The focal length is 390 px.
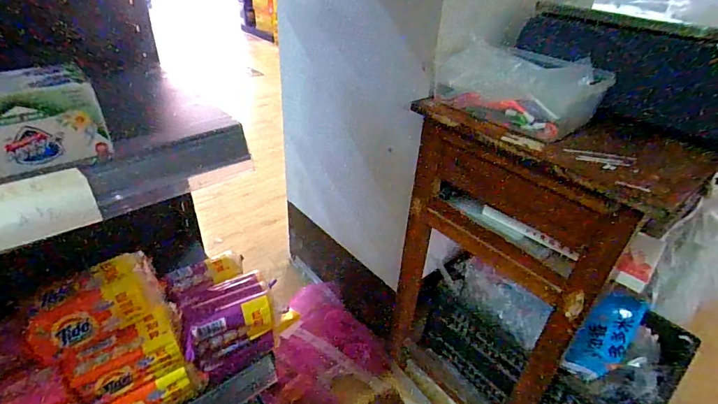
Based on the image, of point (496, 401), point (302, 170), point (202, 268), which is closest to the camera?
point (202, 268)

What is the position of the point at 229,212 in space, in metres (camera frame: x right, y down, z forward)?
(-0.536, 0.042, 1.618)

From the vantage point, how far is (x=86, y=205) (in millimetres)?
315

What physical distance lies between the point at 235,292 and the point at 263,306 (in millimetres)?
41

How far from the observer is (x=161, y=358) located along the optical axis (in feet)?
1.521

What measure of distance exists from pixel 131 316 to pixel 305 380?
27.33 inches

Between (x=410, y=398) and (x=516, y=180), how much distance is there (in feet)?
2.102

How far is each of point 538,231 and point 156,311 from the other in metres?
0.563

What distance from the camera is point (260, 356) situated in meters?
0.595

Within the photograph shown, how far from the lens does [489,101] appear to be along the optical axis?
575 mm

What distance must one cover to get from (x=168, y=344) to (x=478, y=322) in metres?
0.706

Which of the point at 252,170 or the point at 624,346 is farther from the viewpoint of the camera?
the point at 252,170

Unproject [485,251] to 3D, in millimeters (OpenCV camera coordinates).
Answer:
(227, 90, 704)

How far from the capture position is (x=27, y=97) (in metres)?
0.286

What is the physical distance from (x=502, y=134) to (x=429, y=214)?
0.784ft

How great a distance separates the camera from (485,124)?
584 millimetres

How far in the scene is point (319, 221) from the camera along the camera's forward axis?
3.942 feet

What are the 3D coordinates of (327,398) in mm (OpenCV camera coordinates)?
(-83, 513, 1021)

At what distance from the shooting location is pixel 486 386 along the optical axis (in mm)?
930

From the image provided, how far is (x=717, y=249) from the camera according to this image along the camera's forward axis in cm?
70.8

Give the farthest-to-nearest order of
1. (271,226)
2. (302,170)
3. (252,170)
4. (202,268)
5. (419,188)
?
(252,170)
(271,226)
(302,170)
(419,188)
(202,268)

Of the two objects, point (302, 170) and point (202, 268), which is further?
point (302, 170)

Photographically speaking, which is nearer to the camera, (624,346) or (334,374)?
(624,346)
